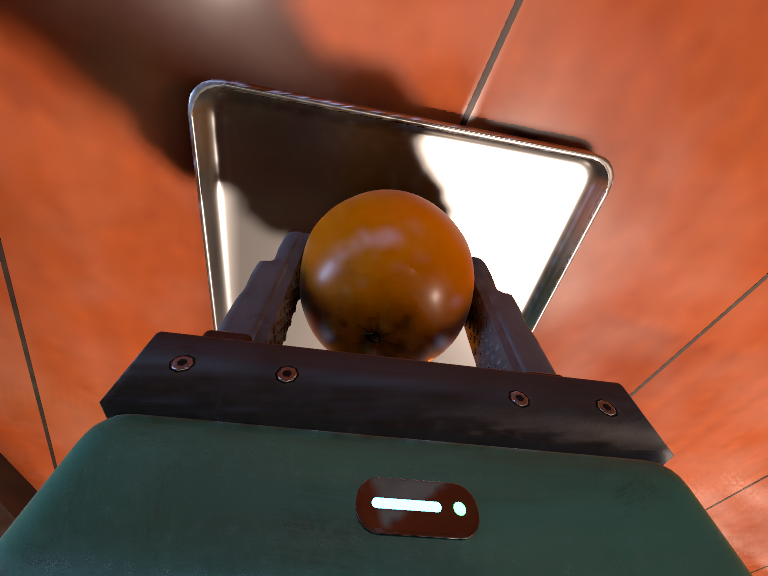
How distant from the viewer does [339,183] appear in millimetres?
177

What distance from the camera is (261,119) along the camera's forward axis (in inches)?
6.30

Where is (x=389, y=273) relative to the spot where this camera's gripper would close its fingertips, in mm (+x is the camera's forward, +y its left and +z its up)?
(-54, -1, -7)

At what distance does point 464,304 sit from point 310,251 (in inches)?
2.36

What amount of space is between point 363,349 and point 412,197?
0.06 m

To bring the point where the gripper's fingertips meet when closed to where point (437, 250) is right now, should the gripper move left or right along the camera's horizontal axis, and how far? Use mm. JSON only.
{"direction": "right", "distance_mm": 18}

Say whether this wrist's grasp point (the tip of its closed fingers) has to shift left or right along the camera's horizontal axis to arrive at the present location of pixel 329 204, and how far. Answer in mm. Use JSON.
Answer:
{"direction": "left", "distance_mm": 30}

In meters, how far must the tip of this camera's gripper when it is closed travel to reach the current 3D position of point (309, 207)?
0.06

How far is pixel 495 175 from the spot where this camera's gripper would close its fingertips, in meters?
0.07

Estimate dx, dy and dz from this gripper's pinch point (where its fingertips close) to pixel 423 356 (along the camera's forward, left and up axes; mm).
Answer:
(-37, -14, -37)

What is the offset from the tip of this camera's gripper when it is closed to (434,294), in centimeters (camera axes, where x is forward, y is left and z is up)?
(-5.0, -1.6, -1.4)

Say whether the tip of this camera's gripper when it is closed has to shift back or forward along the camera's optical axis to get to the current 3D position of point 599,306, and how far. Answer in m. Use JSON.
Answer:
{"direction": "forward", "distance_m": 0.062}

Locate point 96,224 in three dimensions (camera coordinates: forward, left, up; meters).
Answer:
(0.190, 0.160, 0.035)

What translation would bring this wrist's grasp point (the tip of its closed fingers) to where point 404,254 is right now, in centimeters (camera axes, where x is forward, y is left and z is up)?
(-5.3, -0.6, -0.1)

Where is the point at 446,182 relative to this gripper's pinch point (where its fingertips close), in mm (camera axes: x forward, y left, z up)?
(13, -32, 43)

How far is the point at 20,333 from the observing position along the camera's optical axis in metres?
0.23

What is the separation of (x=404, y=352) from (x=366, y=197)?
59 mm

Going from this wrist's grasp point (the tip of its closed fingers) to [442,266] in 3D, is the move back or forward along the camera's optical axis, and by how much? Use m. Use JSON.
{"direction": "back", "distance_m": 0.049}

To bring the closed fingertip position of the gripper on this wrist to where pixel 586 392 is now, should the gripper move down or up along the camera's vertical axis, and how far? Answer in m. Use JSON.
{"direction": "down", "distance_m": 0.037}

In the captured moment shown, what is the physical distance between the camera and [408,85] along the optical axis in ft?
0.51
